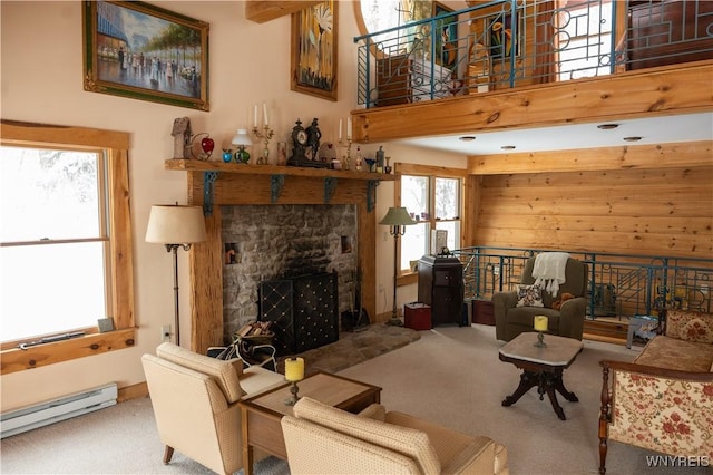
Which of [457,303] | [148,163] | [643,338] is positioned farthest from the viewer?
[457,303]

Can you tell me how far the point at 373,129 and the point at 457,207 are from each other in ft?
10.1

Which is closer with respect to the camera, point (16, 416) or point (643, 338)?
point (16, 416)

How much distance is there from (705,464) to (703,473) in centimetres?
42

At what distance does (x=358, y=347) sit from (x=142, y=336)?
2114 millimetres

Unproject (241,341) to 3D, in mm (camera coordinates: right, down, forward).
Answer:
(-983, 888, 4191)

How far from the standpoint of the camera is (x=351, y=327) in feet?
18.7

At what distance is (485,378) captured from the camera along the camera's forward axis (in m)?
4.36

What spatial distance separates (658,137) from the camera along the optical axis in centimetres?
563

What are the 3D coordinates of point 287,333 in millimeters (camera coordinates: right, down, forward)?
(-665, 935, 4770)

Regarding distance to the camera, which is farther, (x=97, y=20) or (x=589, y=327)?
(x=589, y=327)

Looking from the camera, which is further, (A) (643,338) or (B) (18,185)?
(A) (643,338)

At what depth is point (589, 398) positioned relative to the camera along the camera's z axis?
3910mm

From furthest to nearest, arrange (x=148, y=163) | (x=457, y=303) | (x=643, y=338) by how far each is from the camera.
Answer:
(x=457, y=303) > (x=643, y=338) > (x=148, y=163)

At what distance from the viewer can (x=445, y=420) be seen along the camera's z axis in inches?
138

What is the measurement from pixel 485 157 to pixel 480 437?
6113mm

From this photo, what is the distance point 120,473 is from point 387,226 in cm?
419

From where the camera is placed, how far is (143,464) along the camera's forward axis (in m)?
2.88

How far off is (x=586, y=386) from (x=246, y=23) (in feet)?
14.3

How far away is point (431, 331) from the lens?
5.93 m

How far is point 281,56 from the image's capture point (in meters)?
4.84

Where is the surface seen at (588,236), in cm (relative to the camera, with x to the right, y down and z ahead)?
(355, -1, 752)

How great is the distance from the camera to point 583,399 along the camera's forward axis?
153 inches
